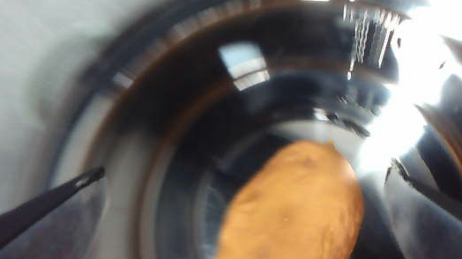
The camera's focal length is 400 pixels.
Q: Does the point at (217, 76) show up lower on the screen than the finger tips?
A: no
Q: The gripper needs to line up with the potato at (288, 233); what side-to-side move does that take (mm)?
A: right 18 mm
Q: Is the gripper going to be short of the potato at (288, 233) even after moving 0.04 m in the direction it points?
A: no
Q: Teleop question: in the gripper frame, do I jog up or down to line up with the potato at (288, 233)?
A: down
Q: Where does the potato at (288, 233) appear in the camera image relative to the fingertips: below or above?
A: below
